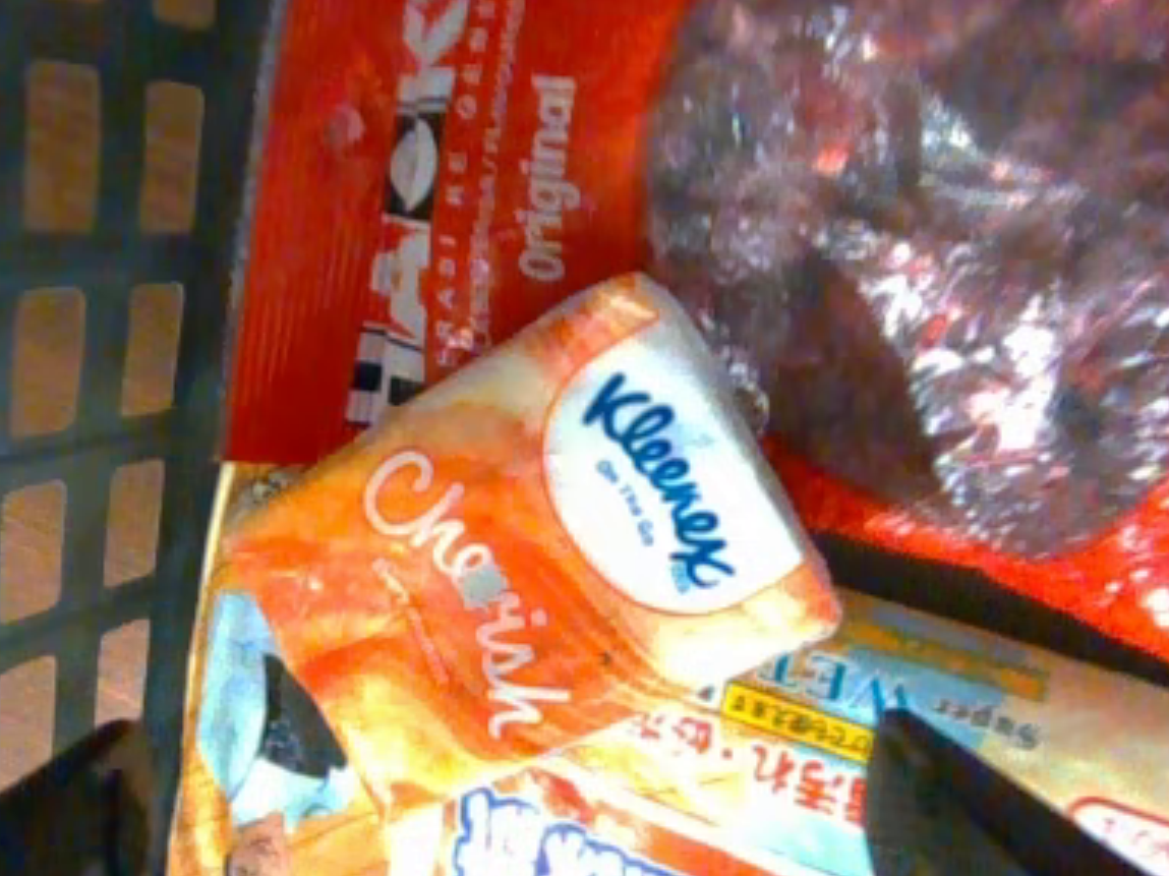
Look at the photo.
Question: Would the orange pack at (535, 560) go between two walls 30 mm apart? (yes/no)
Answer: No.

Question: Estimate the actual length of the orange pack at (535, 560). Report lengths in mm. Roughly is fine.
Answer: 78

Question: Camera distance of the orange pack at (535, 560) in mm? Roughly is fine.
Answer: 137

